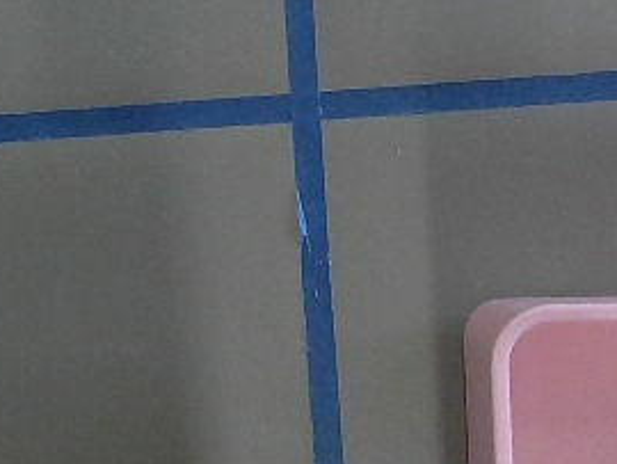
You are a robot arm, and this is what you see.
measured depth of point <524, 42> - 36.4 centimetres
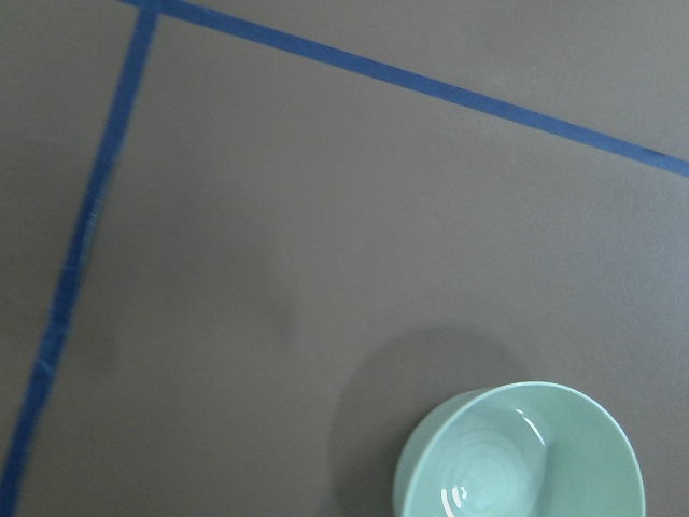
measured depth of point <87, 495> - 21.0 centimetres
